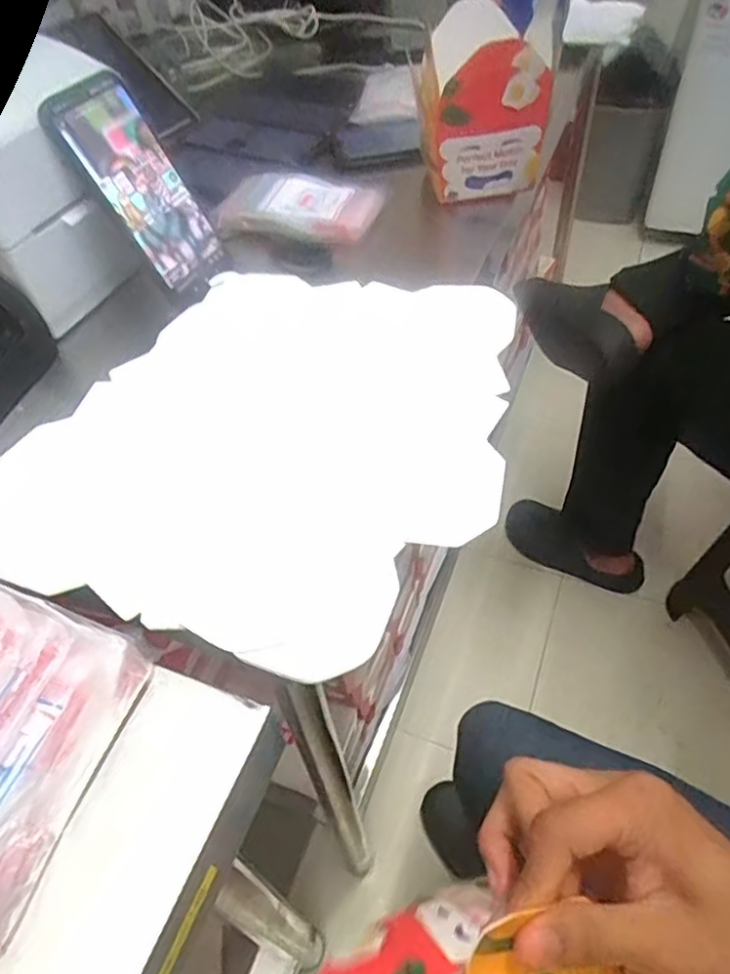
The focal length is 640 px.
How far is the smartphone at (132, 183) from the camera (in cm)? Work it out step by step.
Edge pixels: (70, 86), (213, 277)
Actual size across the view: about 18.3 cm
Size in the image = sqrt((213 - 70)^2 + (277 - 86)^2) = 239 px
Distance from the camera = focal length * actual size / size in the image = 640 * 18.3 / 239 = 49.0 cm
